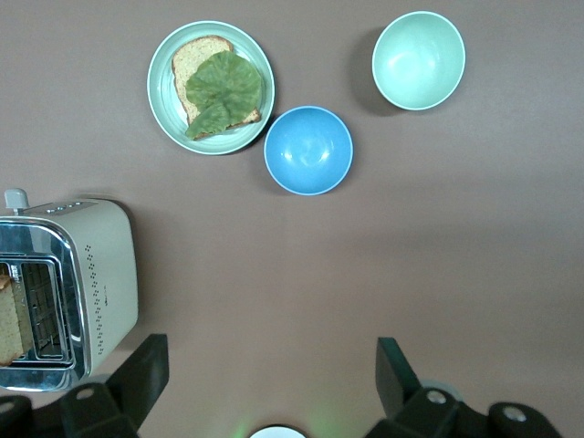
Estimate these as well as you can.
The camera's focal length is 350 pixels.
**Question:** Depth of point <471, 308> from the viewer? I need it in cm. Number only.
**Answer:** 64.8

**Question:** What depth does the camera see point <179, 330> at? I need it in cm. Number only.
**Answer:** 66.5

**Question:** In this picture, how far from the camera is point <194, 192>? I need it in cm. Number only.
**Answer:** 60.8

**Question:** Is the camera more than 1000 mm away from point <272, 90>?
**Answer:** no

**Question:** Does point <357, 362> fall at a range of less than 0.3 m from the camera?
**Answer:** no

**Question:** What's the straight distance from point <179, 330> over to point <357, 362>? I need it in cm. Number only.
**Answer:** 34.3

